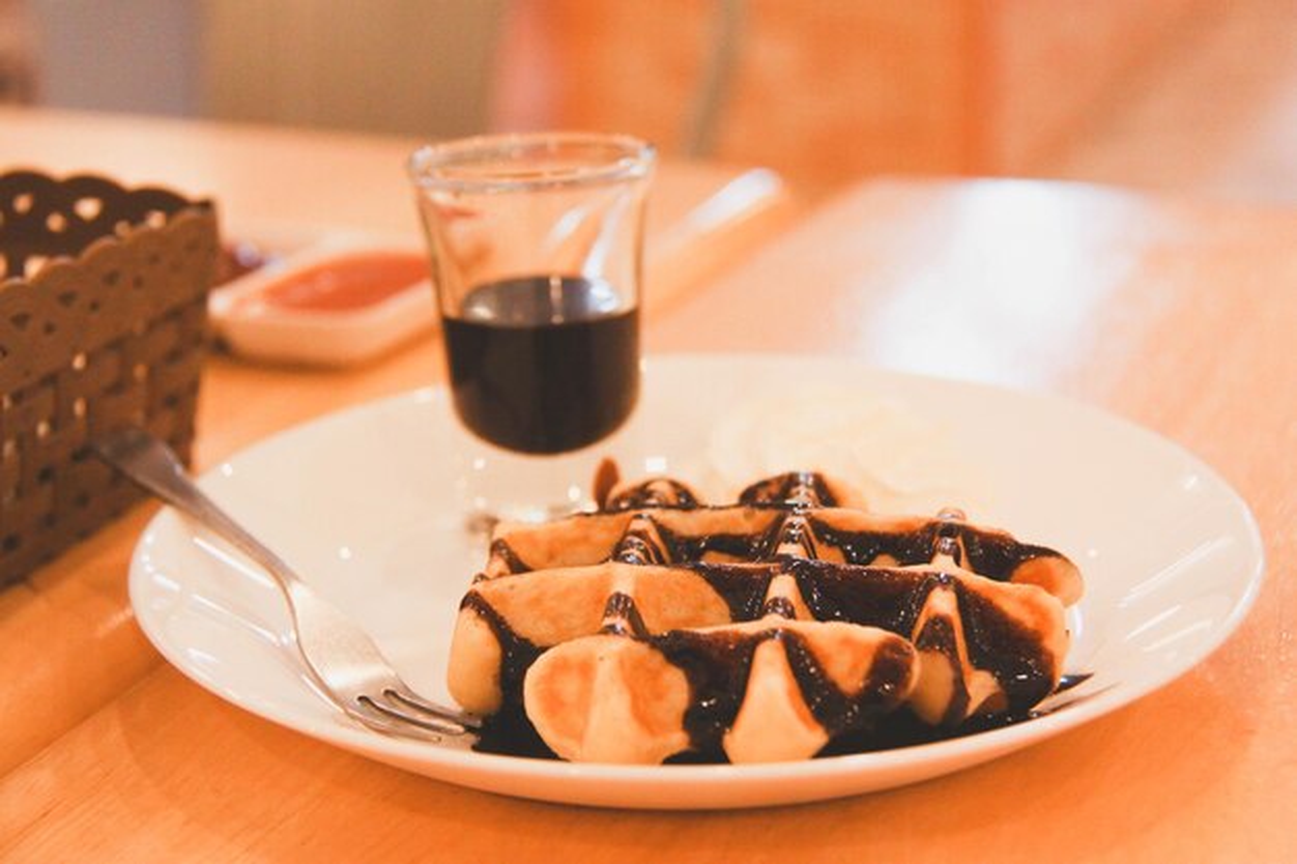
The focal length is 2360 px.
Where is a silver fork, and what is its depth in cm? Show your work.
Location: (307, 608)
Endpoints: (112, 434), (436, 736)
Size in pixels = √((436 − 112)² + (736 − 434)²) = 443 px
Actual size ≈ 8.6 cm
Distance from the camera = focal length × actual size / size in pixels = 2360 × 8.6 / 443 = 45.8 cm
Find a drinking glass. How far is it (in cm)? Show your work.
Location: (537, 307)
Endpoints: (533, 519), (537, 133)
Size in pixels = √((537 − 533)² + (519 − 133)²) = 386 px
Actual size ≈ 9.0 cm
Distance from the camera = focal length × actual size / size in pixels = 2360 × 9.0 / 386 = 55.0 cm
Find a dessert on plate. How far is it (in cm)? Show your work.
Location: (753, 622)
Endpoints: (454, 635), (1076, 597)
Size in pixels = √((1076 − 454)² + (635 − 597)²) = 623 px
Actual size ≈ 11.3 cm
Distance from the camera = focal length × actual size / size in pixels = 2360 × 11.3 / 623 = 42.8 cm
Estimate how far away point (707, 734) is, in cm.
40.5
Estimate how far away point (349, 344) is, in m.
0.655
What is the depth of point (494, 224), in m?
0.544
